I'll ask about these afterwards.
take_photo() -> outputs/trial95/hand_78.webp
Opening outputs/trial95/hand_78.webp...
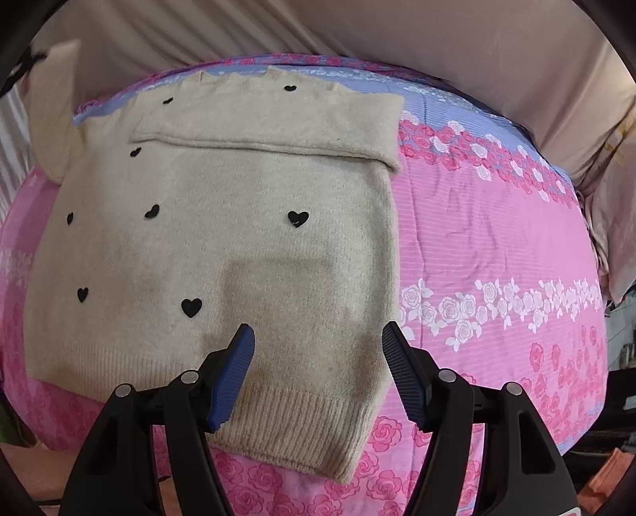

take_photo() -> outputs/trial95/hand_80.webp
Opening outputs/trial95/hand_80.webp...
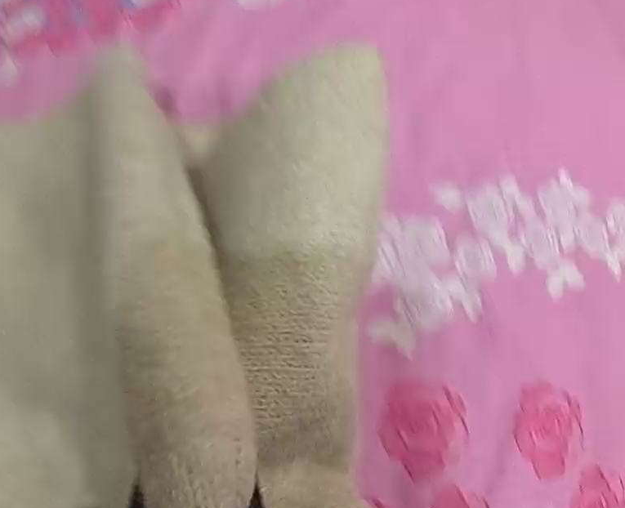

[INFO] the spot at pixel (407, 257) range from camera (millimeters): 222
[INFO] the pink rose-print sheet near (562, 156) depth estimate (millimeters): 247
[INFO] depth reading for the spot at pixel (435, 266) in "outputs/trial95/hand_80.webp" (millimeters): 220
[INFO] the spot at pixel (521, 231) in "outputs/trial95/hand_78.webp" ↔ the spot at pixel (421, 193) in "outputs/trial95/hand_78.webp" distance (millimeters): 185
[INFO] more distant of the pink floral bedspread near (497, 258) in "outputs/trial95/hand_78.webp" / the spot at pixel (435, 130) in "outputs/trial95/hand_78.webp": spot at pixel (435, 130) in "outputs/trial95/hand_78.webp"
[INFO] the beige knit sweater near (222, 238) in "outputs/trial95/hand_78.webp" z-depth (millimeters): 217
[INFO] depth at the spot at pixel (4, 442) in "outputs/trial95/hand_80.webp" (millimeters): 172
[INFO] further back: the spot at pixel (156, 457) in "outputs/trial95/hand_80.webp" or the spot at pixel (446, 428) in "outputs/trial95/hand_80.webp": spot at pixel (446, 428) in "outputs/trial95/hand_80.webp"
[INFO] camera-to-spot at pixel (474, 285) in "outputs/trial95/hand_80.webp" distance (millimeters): 216
